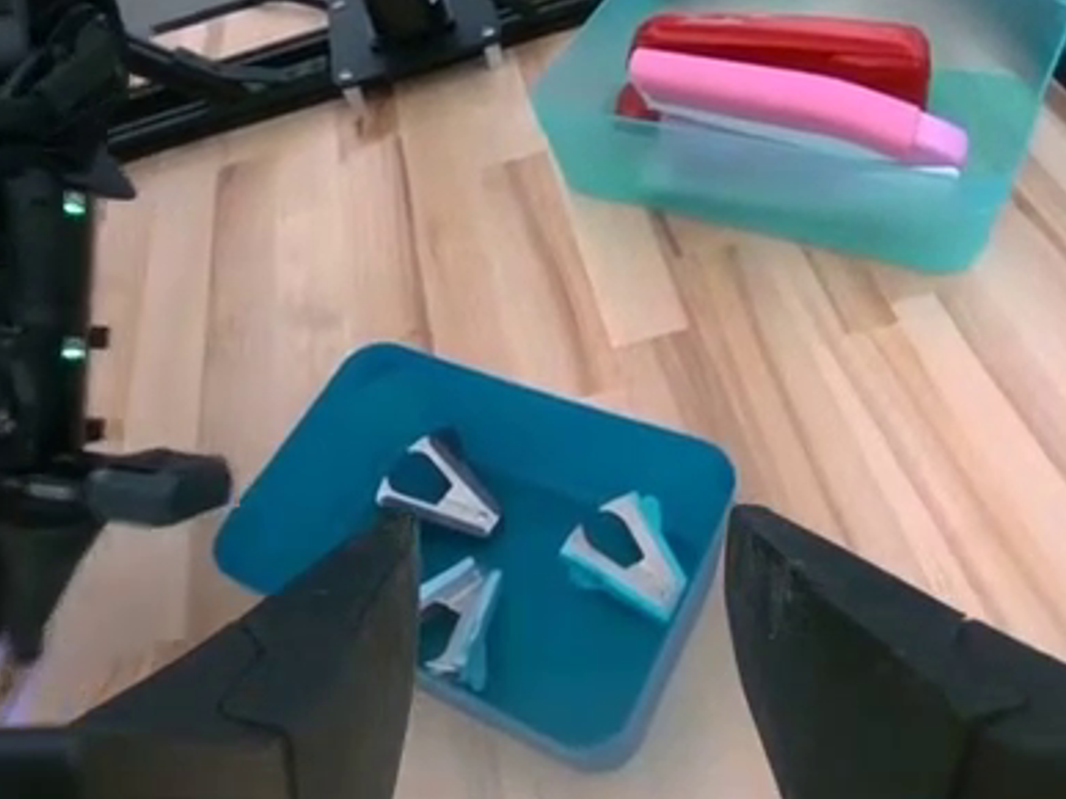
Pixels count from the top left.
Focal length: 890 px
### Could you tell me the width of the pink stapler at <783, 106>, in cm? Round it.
Around 3 cm, I'd say.

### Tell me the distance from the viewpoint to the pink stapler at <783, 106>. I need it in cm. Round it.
The depth is 45 cm.

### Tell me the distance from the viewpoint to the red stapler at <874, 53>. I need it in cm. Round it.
I'd estimate 49 cm.

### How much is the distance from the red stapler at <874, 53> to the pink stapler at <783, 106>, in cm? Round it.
It comes to 8 cm.

